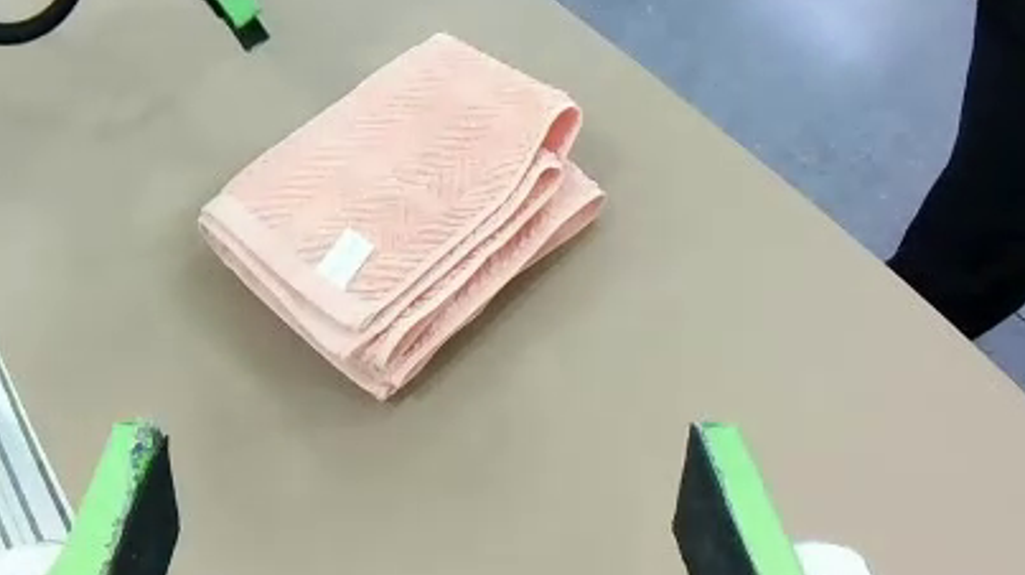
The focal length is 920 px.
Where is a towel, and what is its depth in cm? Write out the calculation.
Pixel: (382, 225)
Edge pixels: (280, 315), (542, 85)
Span in pixels = sqrt((542 - 280)^2 + (315 - 85)^2) = 349 px
True span: about 26.4 cm
Depth = focal length * true span / span in pixels = 920 * 26.4 / 349 = 69.6 cm
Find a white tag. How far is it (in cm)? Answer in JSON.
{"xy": [342, 258], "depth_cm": 62.1}
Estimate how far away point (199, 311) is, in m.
0.684
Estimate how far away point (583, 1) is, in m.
2.185
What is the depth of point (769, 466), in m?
0.562
